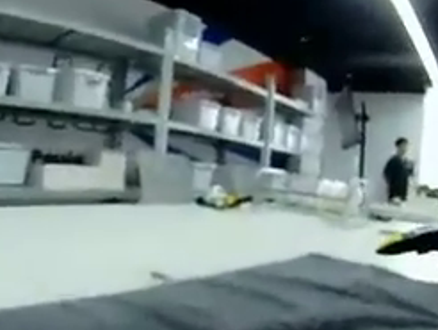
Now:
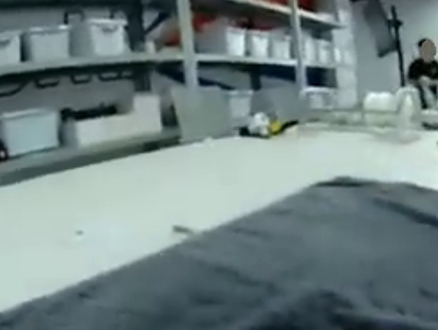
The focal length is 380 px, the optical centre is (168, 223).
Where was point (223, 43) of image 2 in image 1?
[197, 115]
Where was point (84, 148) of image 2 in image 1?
[46, 191]
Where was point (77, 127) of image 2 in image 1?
[44, 169]
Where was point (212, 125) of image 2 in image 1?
[173, 191]
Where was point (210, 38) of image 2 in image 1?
[186, 108]
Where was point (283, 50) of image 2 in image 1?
[253, 131]
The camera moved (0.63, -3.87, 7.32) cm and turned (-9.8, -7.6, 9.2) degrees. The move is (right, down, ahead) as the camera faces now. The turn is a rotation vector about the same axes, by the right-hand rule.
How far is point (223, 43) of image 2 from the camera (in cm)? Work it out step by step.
Match in image 1: (197, 115)
Lens distortion: too large to triangulate
Depth ≈ 295.6 cm
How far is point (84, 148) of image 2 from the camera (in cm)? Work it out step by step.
Match in image 1: (46, 191)
Lens distortion: small
Without the rotation = (46, 191) rotated by (9.8, 7.6, -9.2) degrees = (89, 142)
Disparity in y = 142 − 148 = -6 px, too small to triangulate
Depth ≈ 236.3 cm
